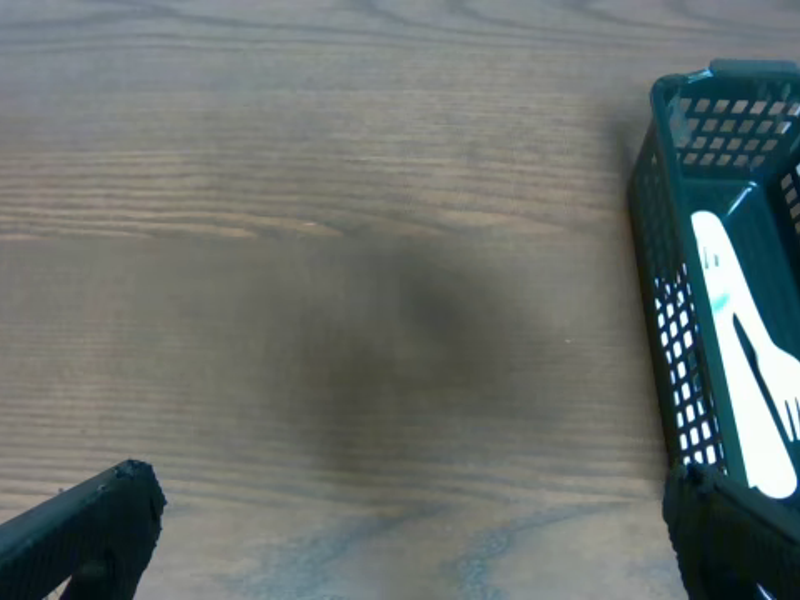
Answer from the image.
required lateral move for the fork at x=775, y=362 = right
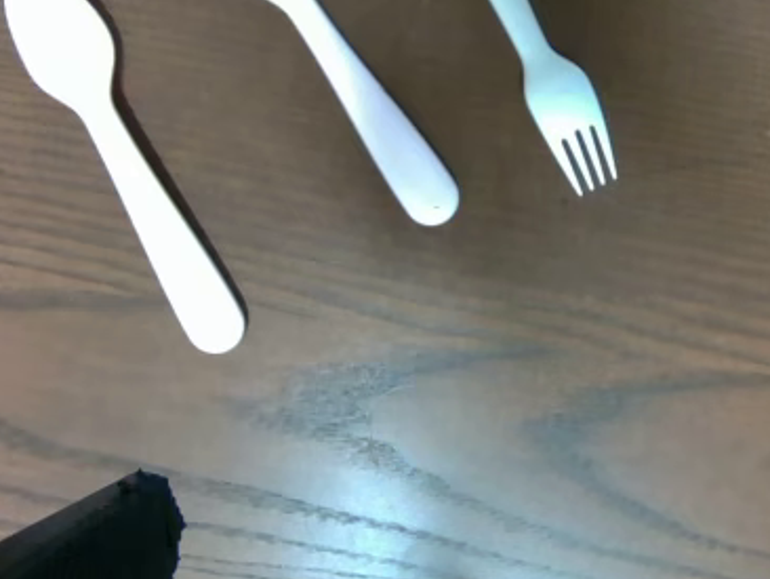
required lateral move for the white spoon = left
